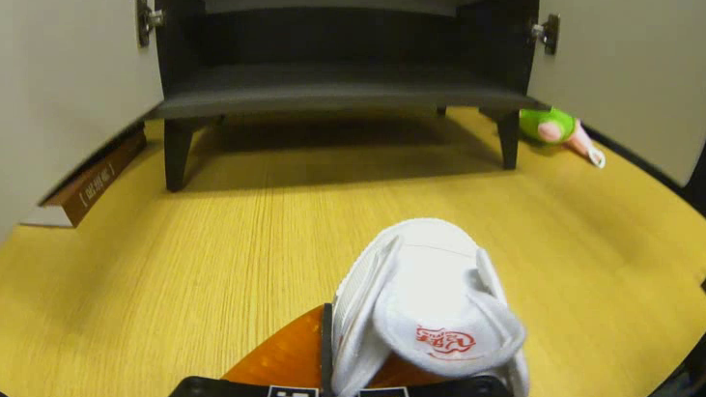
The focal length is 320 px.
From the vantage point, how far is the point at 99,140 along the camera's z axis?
5.83 inches

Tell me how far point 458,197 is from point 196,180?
11.60 inches

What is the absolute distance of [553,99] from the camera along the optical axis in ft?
0.886

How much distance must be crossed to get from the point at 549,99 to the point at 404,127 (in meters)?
0.234

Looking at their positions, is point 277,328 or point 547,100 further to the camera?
point 547,100

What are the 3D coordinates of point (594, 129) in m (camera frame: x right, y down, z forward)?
(0.234, -0.070, 0.224)

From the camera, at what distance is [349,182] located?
337 mm

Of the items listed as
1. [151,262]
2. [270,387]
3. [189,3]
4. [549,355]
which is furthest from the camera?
[189,3]

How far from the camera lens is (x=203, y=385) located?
6.6 centimetres

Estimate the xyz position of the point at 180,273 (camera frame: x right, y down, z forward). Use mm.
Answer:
(-137, 71, 212)

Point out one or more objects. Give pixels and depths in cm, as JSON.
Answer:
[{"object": "cabinet", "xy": [343, 85], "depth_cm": 28.3}, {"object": "brown box", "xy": [87, 186], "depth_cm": 25.0}, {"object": "wooden floor", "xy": [237, 249], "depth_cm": 24.3}]

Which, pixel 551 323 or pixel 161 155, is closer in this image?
pixel 551 323

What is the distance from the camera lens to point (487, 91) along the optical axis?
0.303 metres

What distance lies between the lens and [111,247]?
0.221 m

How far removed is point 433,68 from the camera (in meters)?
0.404

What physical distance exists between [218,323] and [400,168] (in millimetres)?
270

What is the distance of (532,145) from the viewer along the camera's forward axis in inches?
16.82

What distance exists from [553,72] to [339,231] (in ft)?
0.979
